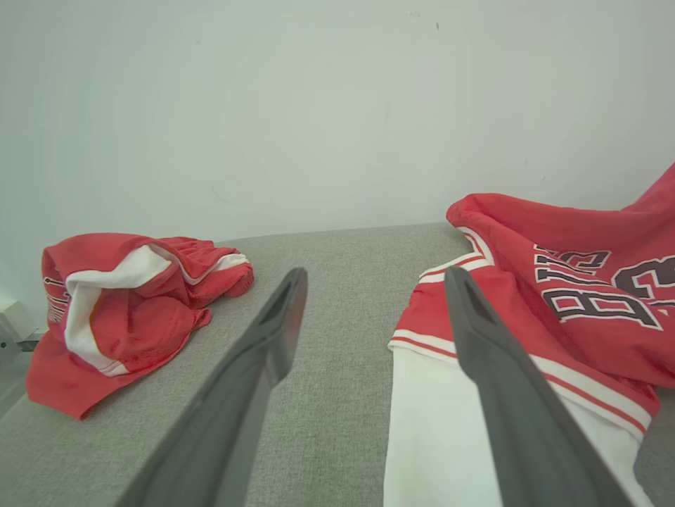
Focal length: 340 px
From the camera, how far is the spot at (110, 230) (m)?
0.711 m
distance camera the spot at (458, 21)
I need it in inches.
19.1 in
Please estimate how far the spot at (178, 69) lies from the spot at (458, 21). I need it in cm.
43.5 cm
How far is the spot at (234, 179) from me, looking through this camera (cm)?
63.4 cm
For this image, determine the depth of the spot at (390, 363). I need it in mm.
241 mm
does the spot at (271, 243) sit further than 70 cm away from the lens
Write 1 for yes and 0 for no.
0
